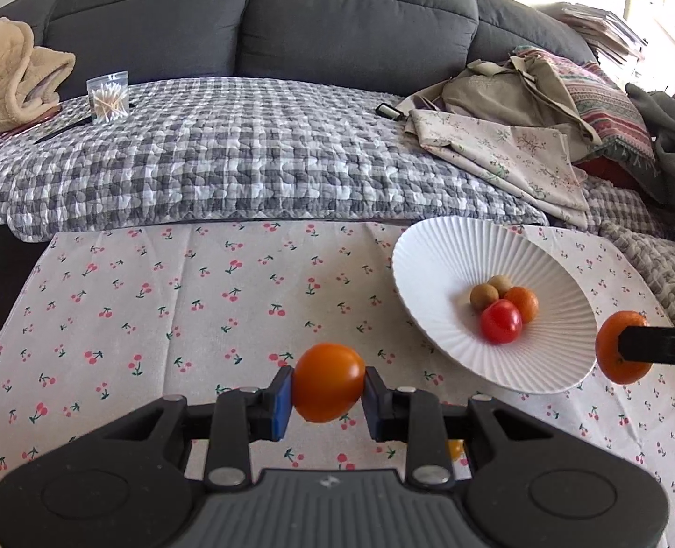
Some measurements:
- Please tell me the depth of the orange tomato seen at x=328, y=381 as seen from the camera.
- 13.5 centimetres
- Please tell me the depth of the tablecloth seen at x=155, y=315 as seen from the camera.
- 26.3 centimetres
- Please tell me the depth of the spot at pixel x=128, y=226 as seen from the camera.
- 33.8 centimetres
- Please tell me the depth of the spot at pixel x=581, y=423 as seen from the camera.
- 22.8 centimetres
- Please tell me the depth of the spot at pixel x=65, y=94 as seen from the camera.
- 60.3 centimetres
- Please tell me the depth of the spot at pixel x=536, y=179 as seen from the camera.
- 49.1 centimetres
